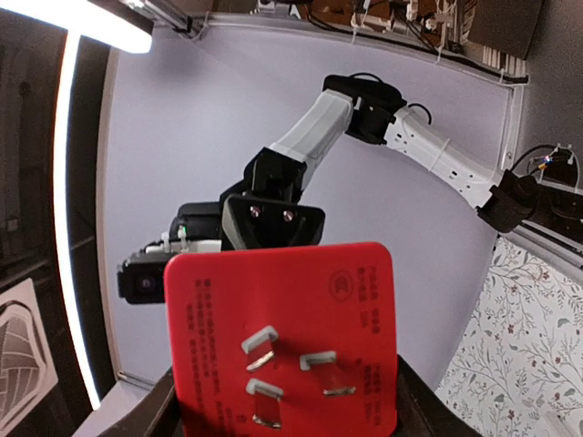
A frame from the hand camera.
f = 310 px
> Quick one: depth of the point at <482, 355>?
~52.0 centimetres
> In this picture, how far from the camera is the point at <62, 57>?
~137.4 centimetres
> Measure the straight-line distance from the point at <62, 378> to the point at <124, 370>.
~193.5 centimetres
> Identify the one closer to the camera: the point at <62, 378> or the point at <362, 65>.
the point at <362, 65>
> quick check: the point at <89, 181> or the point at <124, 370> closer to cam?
the point at <124, 370>
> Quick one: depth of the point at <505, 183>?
~37.2 centimetres
